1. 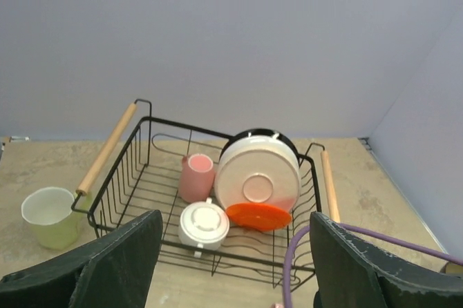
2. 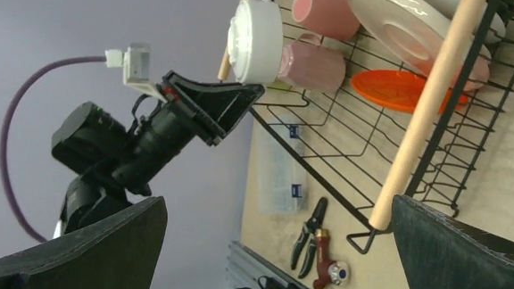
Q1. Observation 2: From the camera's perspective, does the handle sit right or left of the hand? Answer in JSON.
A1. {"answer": "right"}

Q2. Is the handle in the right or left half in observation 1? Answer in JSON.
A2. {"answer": "left"}

